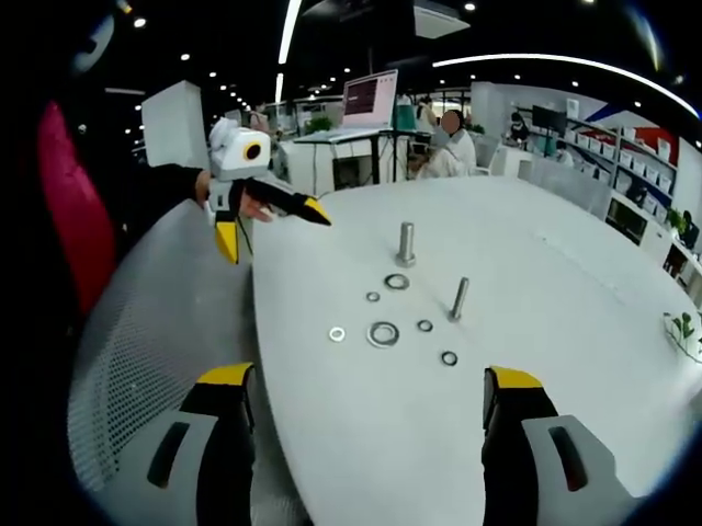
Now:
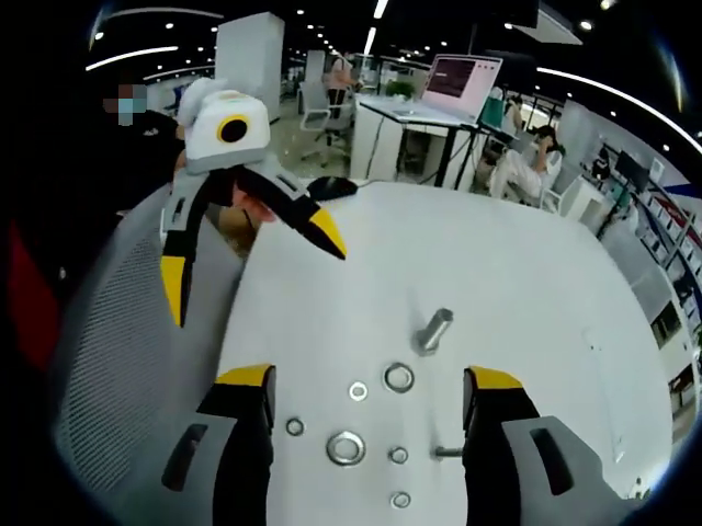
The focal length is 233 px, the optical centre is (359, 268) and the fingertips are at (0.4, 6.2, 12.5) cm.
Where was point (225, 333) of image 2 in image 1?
[254, 306]
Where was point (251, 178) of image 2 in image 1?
[258, 185]
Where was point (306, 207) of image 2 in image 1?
[300, 199]
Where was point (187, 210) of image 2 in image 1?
[226, 201]
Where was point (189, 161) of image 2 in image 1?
[222, 172]
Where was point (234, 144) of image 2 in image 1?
[253, 160]
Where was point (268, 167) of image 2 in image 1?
[269, 177]
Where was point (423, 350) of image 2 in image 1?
[406, 262]
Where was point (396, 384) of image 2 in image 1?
[396, 285]
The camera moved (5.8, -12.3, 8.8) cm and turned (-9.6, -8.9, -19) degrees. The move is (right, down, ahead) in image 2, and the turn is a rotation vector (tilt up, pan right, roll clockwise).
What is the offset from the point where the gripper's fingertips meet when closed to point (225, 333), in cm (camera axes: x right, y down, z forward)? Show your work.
In image 1: (254, 306)
Lens distortion: too large to triangulate
Depth by eye ≈ 23.2 cm
Right of the camera ≈ -15.6 cm
Down from the camera ≈ 7.7 cm
Offset = (right, down, depth) − fingertips = (-15.6, 7.7, 23.2) − (0.4, 6.2, 12.5) = (-16.0, 1.5, 10.7) cm
If I closed now, would that point be between the fingertips? no
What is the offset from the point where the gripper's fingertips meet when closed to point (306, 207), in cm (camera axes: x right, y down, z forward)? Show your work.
In image 1: (300, 199)
Lens distortion: too large to triangulate
Depth by eye ≈ 19.5 cm
Right of the camera ≈ -4.6 cm
Down from the camera ≈ -5.3 cm
Offset = (right, down, depth) − fingertips = (-4.6, -5.3, 19.5) − (0.4, 6.2, 12.5) = (-5.0, -11.5, 7.0) cm
If I closed now, would that point be between the fingertips? no
